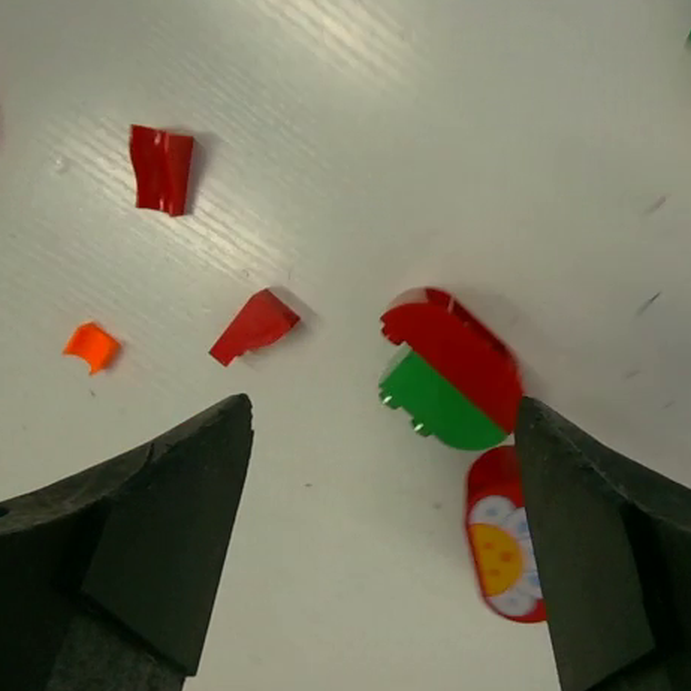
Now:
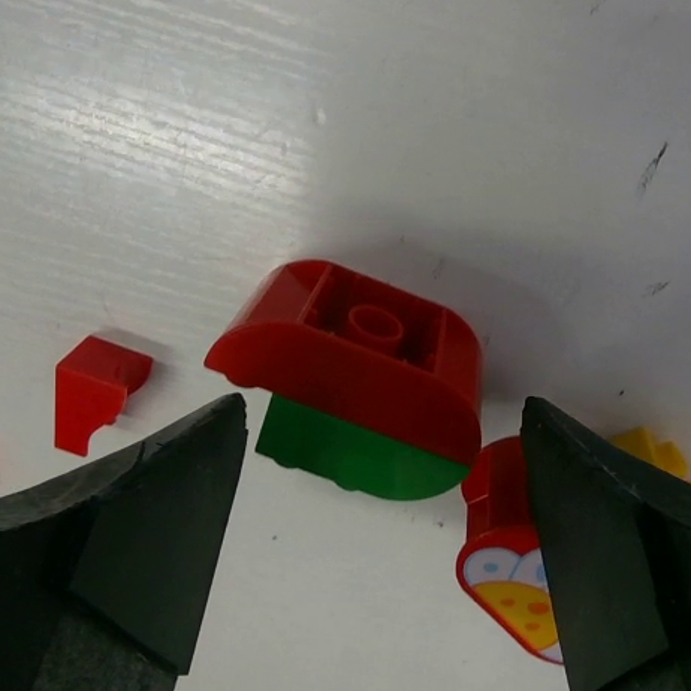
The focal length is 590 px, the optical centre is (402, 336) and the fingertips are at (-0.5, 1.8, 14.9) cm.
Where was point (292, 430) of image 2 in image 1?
[411, 379]
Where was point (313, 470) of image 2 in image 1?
[410, 411]
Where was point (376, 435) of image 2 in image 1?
[461, 397]
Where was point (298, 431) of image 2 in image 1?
[414, 381]
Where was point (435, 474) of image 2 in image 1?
[485, 434]
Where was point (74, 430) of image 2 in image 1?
[231, 345]
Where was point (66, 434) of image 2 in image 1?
[224, 346]
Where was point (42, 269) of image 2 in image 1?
[261, 237]
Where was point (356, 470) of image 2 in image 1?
[437, 419]
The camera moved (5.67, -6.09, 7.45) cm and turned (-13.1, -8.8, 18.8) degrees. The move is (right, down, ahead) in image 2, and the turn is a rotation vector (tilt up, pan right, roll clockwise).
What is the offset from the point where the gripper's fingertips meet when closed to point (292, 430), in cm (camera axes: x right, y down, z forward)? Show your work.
Match in image 1: (411, 379)
Lens distortion: small
Without the rotation = (411, 379) rotated by (13.1, 8.8, -18.8) degrees = (493, 225)
Parallax in y = 225 - 430 = -205 px
Pixels from centre = 225 - 336 = -111 px
Depth = (focal length × move down - pixels from centre × move ahead) / parallax = (590 × (-6.09) - (-111) × 7.45) / (-205) = (-3593.1 - (-826.95)) / (-205) = -2766.15 / (-205) = 13.5 cm
Right of the camera = (x - centre x) × depth / focal length = (292 - 402) × 13.5 / 590 = -2.5 cm
Down from the camera = (y - centre y) × depth / focal length = (430 - 336) × 13.5 / 590 = 2.2 cm
From the fingertips = (right, down, depth) - fingertips = (-2.5, 2.2, 13.5) - (-0.5, 1.8, 14.9) = (-2.0, 0.4, -1.4) cm
Between the fingers? yes
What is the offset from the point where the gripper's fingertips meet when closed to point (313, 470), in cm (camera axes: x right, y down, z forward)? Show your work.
Match in image 1: (410, 411)
Lens distortion: small
Without the rotation = (410, 411) rotated by (13.1, 8.8, -18.8) degrees = (502, 256)
Parallax in y = 256 - 470 = -214 px
Pixels from centre = 256 - 336 = -80 px
Depth = (focal length × move down - pixels from centre × move ahead) / parallax = (590 × (-6.09) - (-80) × 7.45) / (-214) = (-3593.1 - (-596)) / (-214) = -2997.1 / (-214) = 14.0 cm
Right of the camera = (x - centre x) × depth / focal length = (313 - 402) × 14.0 / 590 = -2.1 cm
Down from the camera = (y - centre y) × depth / focal length = (470 - 336) × 14.0 / 590 = 3.2 cm
From the fingertips = (right, down, depth) - fingertips = (-2.1, 3.2, 14.0) - (-0.5, 1.8, 14.9) = (-1.6, 1.4, -0.9) cm
Between the fingers? yes
